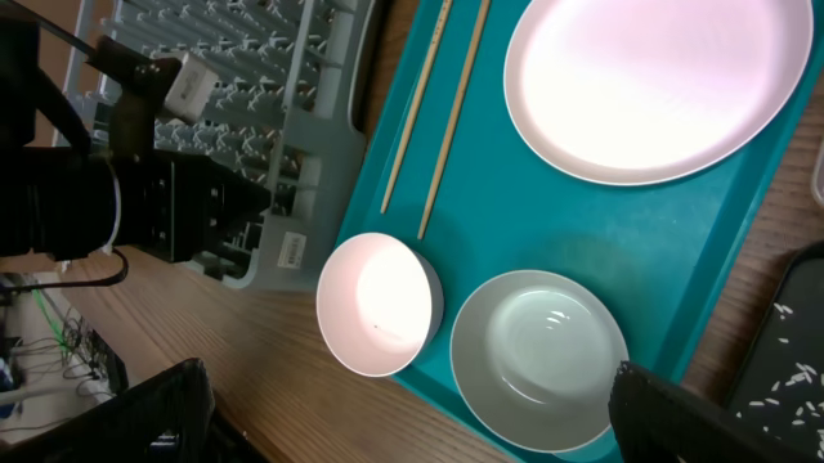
How much do the fingers need to go left or right to get in line with the teal tray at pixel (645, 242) in metres? Number only. Count right as positive. Answer: 0.168
Measured only along the gripper's pointing direction, how far away from the fingertips is the teal tray in metres? Number only. Answer: 0.195
